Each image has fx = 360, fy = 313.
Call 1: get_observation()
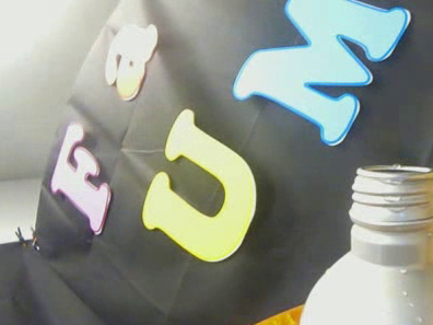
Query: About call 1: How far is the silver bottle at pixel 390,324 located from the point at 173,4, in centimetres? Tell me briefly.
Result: 104cm or so.
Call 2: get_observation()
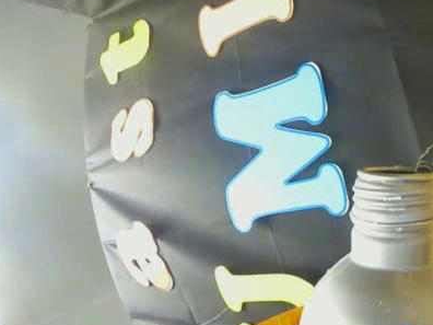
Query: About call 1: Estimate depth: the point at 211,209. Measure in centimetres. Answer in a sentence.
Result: It's 77cm away.
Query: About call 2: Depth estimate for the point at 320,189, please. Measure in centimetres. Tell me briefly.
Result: Around 65cm.
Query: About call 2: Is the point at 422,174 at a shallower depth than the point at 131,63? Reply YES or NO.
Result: YES
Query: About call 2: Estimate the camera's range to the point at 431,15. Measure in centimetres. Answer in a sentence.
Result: It's roughly 53cm from the lens.
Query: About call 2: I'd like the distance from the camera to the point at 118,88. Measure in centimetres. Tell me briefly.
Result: Depth: 116cm.
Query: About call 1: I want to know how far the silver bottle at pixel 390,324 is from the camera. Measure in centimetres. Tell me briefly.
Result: Estimated at 8cm.
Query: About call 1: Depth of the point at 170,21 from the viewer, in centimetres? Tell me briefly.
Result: 93cm or so.
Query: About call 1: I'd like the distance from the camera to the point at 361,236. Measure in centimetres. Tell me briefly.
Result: Approximately 10cm.
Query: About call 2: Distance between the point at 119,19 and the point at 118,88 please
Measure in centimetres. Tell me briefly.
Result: Close to 32cm.
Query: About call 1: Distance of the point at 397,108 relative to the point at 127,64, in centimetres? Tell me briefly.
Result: 76cm
